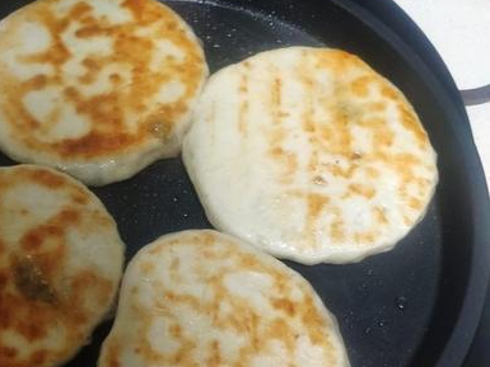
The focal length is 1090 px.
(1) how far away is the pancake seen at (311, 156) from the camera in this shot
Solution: Roughly 52.4 cm.
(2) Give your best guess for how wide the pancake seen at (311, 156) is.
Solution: Around 12.0 cm across.
